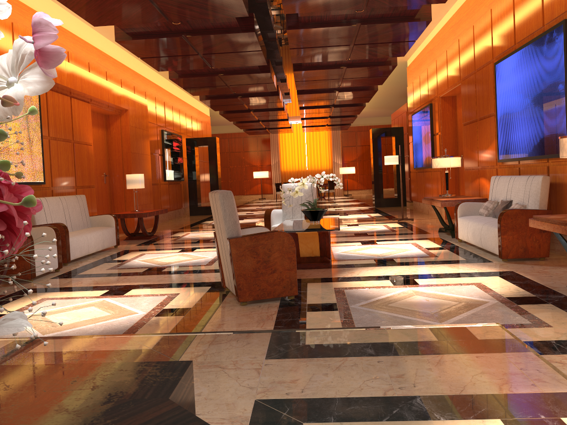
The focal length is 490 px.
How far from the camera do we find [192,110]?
58.2 ft

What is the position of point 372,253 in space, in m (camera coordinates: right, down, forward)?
(1.18, 0.80, 6.46)

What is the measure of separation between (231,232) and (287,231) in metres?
1.16

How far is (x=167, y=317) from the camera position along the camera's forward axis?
3.81 m

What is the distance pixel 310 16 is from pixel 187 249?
3999mm

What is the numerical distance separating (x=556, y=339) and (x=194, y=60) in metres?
7.58

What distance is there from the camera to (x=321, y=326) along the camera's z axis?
3.40 metres

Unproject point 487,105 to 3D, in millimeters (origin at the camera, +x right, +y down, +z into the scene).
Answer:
(3185, -1358, 7660)

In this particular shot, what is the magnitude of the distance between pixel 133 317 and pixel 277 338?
10.8ft

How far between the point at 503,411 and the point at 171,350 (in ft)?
1.75

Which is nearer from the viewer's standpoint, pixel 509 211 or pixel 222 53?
pixel 509 211

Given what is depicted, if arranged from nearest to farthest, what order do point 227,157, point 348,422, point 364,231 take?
point 348,422 < point 364,231 < point 227,157

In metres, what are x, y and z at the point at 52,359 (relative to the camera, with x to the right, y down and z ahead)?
(-0.39, 0.28, 0.84)

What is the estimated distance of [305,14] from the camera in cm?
701

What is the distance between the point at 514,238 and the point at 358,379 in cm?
528

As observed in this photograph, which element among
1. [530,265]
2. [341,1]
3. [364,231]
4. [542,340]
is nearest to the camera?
[542,340]

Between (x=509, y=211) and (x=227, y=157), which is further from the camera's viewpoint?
(x=227, y=157)

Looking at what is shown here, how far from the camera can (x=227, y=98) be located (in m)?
13.3

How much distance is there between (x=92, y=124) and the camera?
33.4 ft

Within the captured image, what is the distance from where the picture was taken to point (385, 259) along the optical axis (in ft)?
19.6

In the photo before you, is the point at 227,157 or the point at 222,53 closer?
the point at 222,53

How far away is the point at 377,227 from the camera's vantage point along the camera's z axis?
970cm

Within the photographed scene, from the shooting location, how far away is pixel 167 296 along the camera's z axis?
4.53 m
